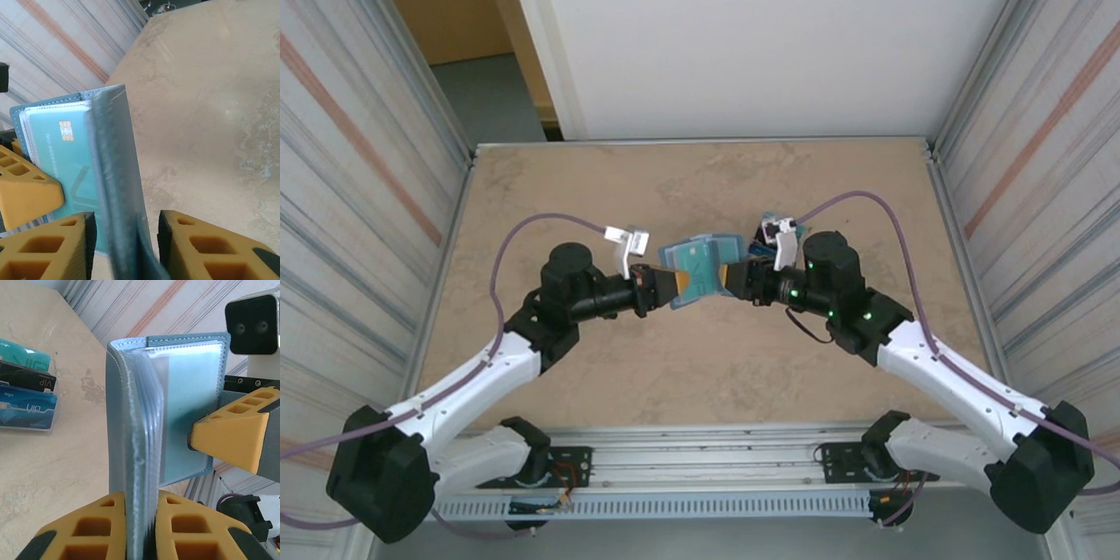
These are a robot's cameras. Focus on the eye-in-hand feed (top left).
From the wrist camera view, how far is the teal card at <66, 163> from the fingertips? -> 2.1 inches
